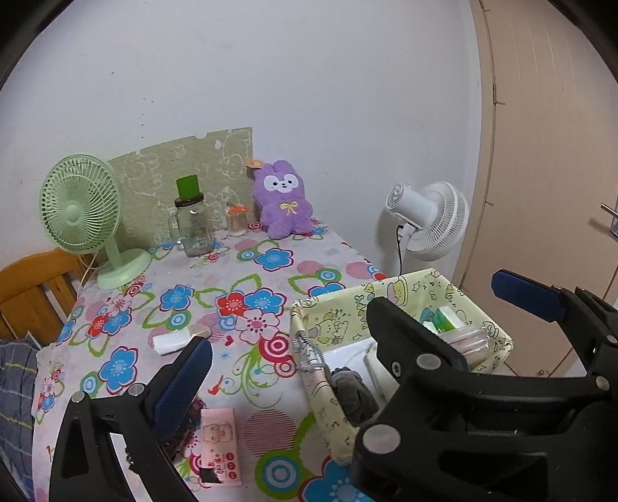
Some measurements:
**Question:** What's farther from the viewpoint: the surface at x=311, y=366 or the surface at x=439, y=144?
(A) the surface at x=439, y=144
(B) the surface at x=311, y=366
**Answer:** (A) the surface at x=439, y=144

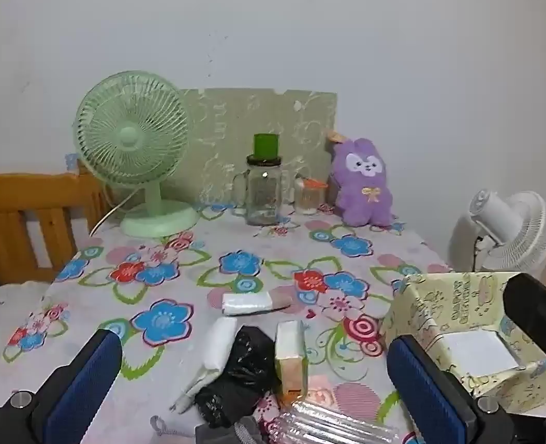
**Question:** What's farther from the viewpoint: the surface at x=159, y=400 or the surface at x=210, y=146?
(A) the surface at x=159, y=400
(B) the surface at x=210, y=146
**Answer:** (B) the surface at x=210, y=146

